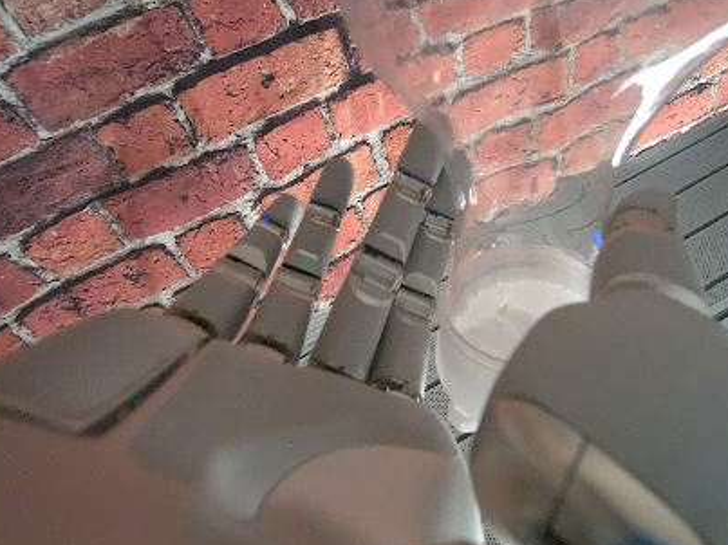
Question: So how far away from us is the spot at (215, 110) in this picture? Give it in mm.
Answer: 457 millimeters

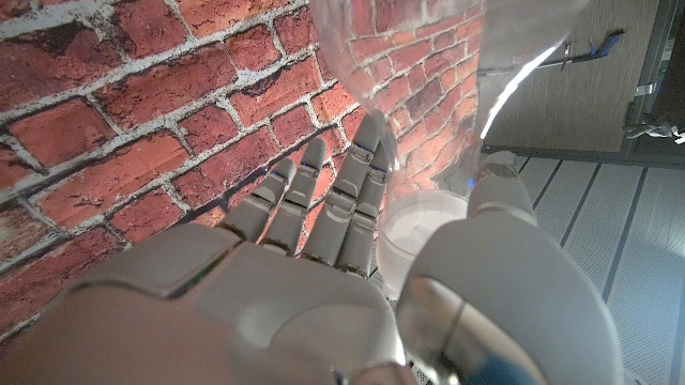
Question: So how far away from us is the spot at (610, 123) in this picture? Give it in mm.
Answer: 1468 millimeters

